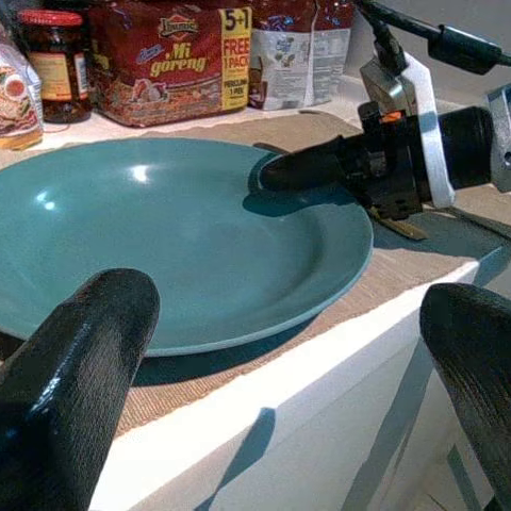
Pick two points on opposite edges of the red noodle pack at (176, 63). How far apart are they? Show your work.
Actual size ≈ 18.4 cm
Edge pixels: (88, 63), (248, 63)
Size in pixels = 248 - 88 = 160 px
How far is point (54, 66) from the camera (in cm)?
44.4
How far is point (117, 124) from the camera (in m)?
0.487
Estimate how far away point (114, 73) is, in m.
0.452
